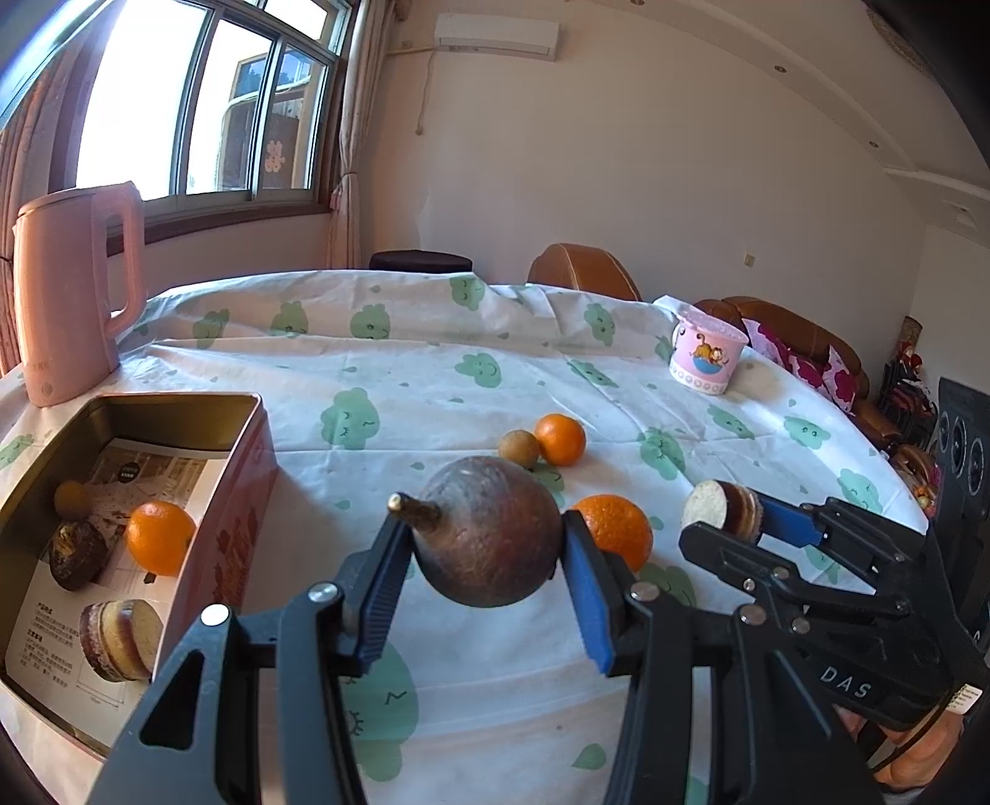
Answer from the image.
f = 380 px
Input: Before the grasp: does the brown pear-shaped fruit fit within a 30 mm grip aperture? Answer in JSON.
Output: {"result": false}
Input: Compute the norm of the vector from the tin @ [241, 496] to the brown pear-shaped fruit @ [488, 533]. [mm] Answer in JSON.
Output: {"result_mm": 122}
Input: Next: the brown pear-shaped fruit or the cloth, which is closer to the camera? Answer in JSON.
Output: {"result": "brown pear-shaped fruit"}
